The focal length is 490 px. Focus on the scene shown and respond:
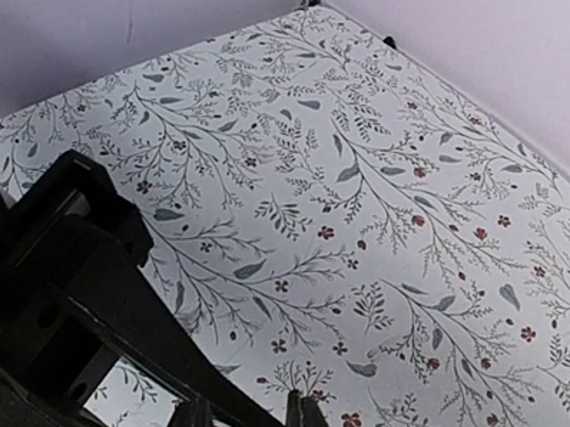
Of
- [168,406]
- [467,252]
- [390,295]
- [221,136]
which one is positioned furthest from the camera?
[221,136]

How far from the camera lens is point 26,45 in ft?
1.984

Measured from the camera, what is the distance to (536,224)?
0.529m

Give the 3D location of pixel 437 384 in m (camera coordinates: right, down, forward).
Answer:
(0.138, 0.154, 0.408)

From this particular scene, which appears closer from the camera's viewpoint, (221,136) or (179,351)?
(179,351)

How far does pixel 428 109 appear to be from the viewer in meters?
0.649

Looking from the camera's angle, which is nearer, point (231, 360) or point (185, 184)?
point (231, 360)

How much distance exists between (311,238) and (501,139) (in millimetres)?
319

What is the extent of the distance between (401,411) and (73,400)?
326 millimetres

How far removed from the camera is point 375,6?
756mm

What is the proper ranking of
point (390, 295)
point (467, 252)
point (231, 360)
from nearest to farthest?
point (231, 360), point (390, 295), point (467, 252)

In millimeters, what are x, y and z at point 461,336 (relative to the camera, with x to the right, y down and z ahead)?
(169, 118, 439)

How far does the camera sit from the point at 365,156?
0.581m

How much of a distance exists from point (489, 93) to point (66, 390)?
678 millimetres

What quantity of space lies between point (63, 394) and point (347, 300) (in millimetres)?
353

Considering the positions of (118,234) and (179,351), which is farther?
(118,234)

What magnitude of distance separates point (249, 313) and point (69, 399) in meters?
0.320

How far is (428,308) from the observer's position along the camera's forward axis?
0.456 meters

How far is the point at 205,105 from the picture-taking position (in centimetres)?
62.5

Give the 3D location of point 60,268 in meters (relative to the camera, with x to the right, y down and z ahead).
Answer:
(-0.055, 0.014, 0.112)

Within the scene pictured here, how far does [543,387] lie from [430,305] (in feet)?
0.465

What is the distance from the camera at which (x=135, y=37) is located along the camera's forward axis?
713 millimetres

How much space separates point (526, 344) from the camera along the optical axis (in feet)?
1.423
